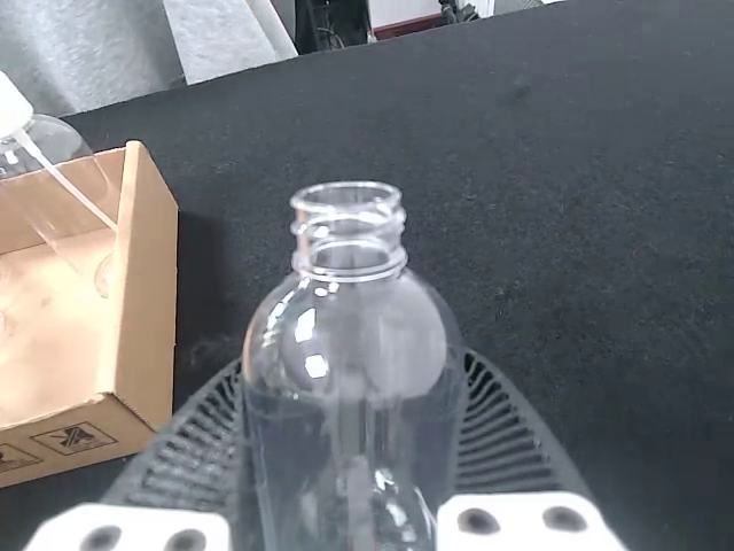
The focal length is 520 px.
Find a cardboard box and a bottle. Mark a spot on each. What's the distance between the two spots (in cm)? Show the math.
Cardboard box: at (85, 356), depth: about 25.3 cm
Bottle: at (67, 200), depth: about 23.4 cm
Offset across the image: about 7.3 cm
Depth offset = 25.3 - 23.4 = 1.9 cm
Straight-line distance = sqrt(offset across the image^2 + depth offset^2) = sqrt(7.3^2 + 1.9^2) = 7.5 cm
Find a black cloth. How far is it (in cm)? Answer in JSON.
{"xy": [554, 140], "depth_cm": 27.8}
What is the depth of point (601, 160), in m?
0.27
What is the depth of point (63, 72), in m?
0.43
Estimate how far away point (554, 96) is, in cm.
29.6
